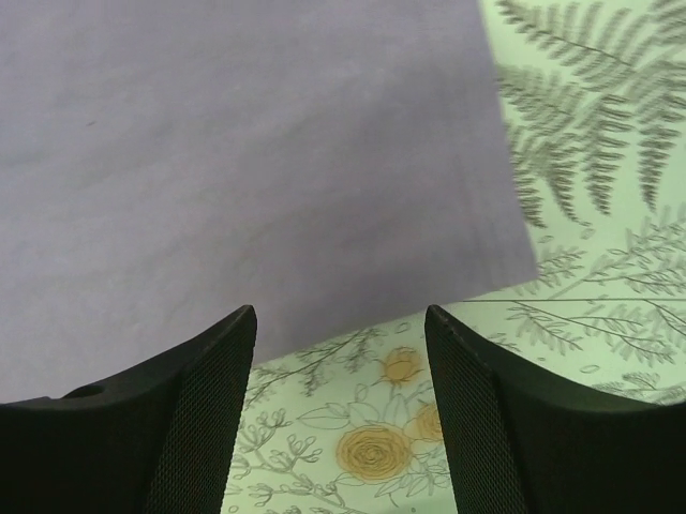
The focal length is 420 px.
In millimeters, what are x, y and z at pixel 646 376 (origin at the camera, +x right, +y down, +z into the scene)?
(144, 54, 197)

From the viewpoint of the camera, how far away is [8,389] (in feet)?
0.680

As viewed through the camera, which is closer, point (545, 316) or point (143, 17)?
point (143, 17)

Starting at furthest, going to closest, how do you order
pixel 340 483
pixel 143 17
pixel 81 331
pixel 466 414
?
pixel 340 483
pixel 81 331
pixel 143 17
pixel 466 414

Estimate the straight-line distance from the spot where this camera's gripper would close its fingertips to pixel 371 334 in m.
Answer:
0.047

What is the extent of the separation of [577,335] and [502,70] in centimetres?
12.1

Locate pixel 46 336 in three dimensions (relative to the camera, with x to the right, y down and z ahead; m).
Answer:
(-0.139, 0.035, 0.196)

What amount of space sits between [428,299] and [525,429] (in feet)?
0.384

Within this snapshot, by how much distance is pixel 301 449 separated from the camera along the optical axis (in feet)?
0.715

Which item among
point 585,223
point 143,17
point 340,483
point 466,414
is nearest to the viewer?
point 466,414

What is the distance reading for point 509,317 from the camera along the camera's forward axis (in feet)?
0.614

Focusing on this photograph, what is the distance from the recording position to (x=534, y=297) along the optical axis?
18.3cm

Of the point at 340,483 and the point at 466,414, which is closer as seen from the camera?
the point at 466,414

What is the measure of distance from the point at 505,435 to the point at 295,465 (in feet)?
0.567

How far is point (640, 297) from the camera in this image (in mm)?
182

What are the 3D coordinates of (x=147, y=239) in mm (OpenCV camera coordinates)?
(-83, -9, 177)

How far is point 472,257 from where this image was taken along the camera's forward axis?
0.580ft

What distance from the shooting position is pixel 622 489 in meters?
0.050

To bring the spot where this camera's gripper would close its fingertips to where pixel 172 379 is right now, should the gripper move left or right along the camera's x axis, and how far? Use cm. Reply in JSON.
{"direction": "left", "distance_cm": 3.2}

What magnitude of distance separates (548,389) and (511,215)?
0.350 ft

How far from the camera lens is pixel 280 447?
21.8 centimetres

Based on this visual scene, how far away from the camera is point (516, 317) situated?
0.614 ft

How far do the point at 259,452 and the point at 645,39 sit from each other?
0.800 ft

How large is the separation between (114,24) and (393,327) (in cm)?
16.0

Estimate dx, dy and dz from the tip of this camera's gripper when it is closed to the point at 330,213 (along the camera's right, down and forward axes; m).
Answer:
(-0.004, -0.039, 0.022)

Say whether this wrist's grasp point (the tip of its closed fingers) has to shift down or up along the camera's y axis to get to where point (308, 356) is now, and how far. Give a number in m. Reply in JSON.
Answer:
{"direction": "down", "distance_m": 0.025}

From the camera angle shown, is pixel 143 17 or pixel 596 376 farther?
pixel 596 376
